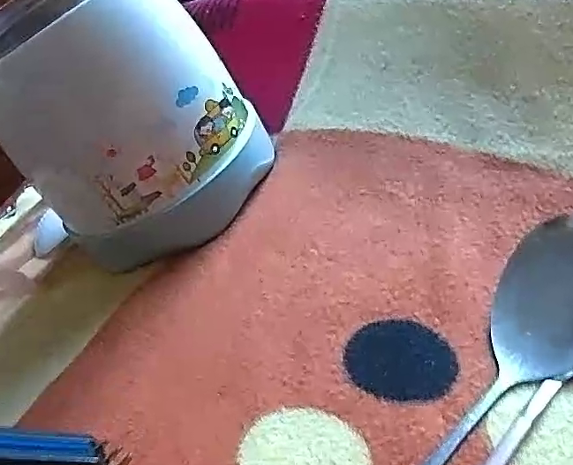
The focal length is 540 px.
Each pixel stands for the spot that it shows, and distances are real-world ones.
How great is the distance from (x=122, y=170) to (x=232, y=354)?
0.084 meters

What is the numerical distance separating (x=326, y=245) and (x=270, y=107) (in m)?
0.105

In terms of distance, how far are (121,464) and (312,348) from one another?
73 mm

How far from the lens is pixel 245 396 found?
6.35 inches

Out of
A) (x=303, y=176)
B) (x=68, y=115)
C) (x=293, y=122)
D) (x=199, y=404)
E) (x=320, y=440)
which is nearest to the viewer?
(x=320, y=440)

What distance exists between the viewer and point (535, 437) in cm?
11.8

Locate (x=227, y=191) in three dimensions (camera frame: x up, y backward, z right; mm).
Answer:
(17, -226, -24)

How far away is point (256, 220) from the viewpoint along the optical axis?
226mm

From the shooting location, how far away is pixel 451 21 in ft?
0.708

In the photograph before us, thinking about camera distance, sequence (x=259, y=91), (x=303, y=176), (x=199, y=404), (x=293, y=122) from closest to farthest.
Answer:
(x=199, y=404) < (x=303, y=176) < (x=293, y=122) < (x=259, y=91)

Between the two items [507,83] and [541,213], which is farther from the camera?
[507,83]

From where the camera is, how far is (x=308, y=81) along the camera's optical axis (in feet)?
0.856

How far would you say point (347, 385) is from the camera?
0.495 ft

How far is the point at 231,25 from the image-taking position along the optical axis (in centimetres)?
31.2

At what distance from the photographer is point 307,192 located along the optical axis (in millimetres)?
224

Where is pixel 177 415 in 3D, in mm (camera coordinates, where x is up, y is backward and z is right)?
(-58, -166, -35)

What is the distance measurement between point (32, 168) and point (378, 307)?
0.149 m

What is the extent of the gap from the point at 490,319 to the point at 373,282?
0.041 m

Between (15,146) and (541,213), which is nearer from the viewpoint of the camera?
(541,213)

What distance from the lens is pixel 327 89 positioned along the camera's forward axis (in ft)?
0.826

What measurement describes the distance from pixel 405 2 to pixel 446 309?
15.1 cm

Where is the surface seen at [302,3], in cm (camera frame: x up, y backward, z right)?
(12.5, -27.6, 1.1)
